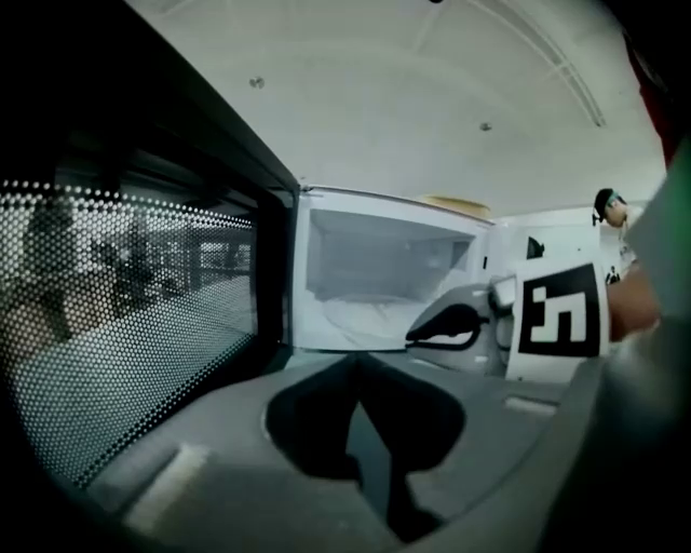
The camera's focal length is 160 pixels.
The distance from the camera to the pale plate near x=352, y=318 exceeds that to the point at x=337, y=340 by 62 mm.
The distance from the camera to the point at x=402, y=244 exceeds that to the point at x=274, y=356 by 326 mm.
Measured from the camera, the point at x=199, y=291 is 81 mm away.
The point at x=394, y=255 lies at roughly 497 mm from the camera.
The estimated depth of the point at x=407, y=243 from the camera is 491 mm.
